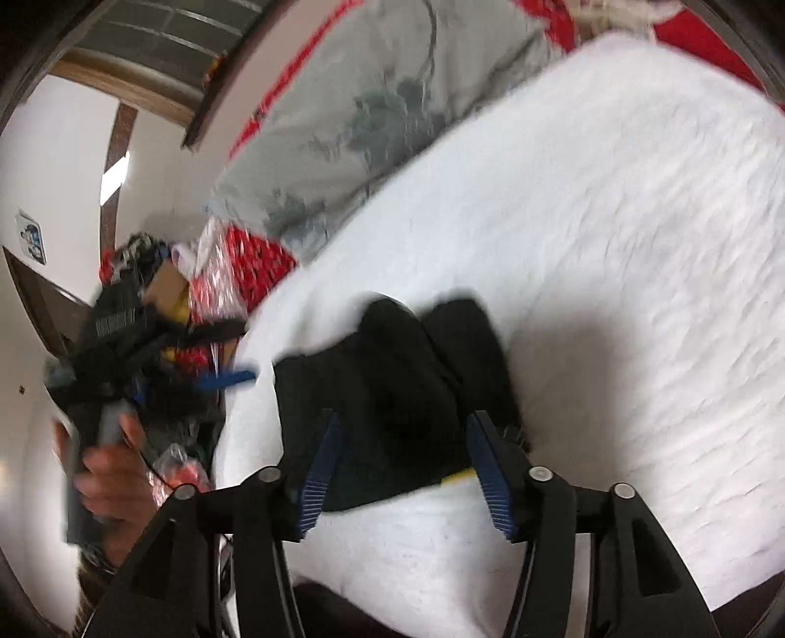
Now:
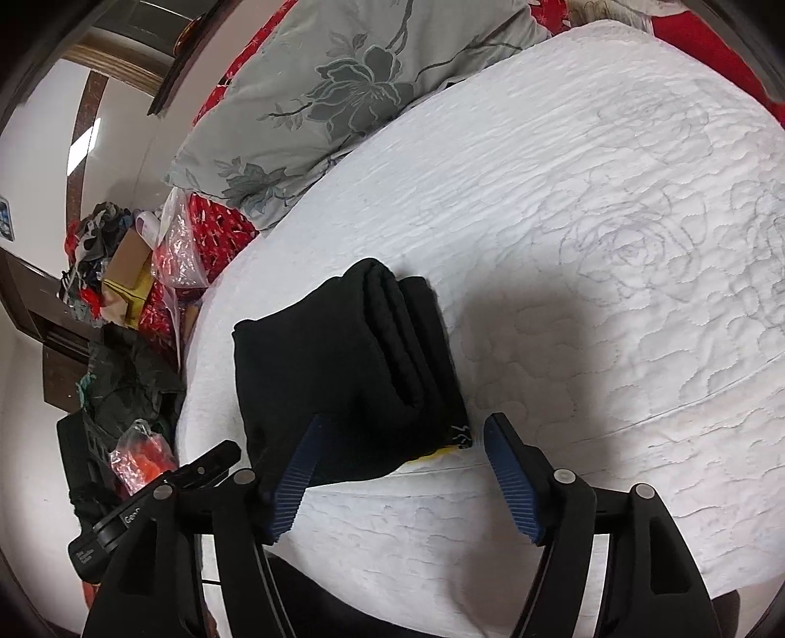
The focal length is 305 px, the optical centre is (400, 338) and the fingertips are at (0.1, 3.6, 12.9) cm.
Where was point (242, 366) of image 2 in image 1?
[284, 395]
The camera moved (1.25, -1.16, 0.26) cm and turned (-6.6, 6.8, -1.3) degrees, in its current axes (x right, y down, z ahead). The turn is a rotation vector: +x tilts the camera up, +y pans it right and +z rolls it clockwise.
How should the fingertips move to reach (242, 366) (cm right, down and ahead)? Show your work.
In image 1: (284, 395)
Lens distortion: too large to triangulate
Depth by eye ≈ 24.2 cm
Right of the camera ≈ -13.9 cm
Down from the camera ≈ 2.5 cm
Offset = (right, down, depth) - fingertips = (-13.9, 2.5, 24.2) - (0.1, 3.6, 12.9) = (-14.0, -1.1, 11.3) cm
Would the fingertips close on that exact spot? no
